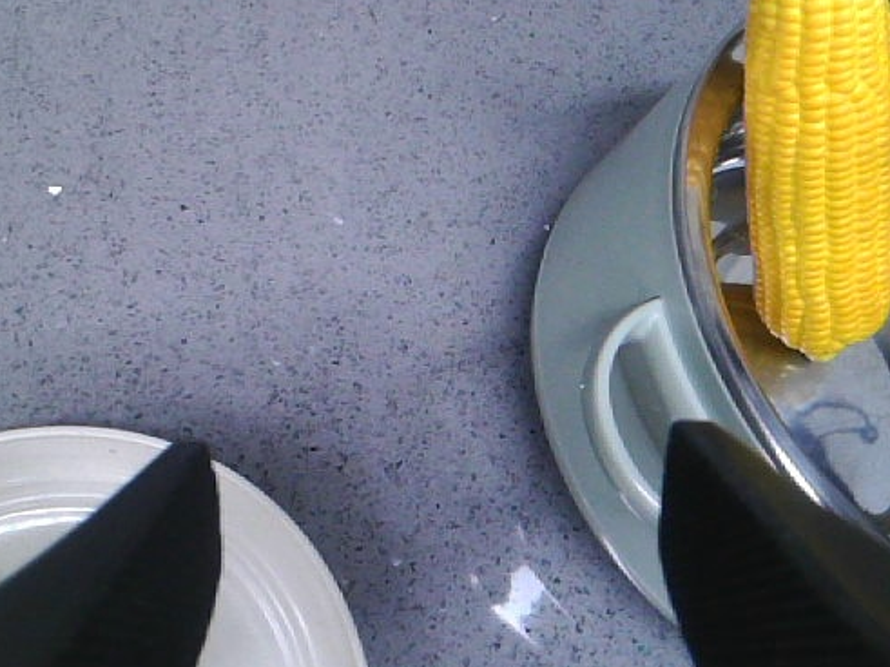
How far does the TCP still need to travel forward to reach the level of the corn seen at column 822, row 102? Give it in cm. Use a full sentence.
Along the gripper's pointing direction, the corn seen at column 822, row 102 lies ahead of the fingertips by 17.4 centimetres.
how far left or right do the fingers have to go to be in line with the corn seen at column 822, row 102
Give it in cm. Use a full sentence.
Seen from the wrist camera, the corn seen at column 822, row 102 is offset from the fingertips by 12.1 centimetres right.
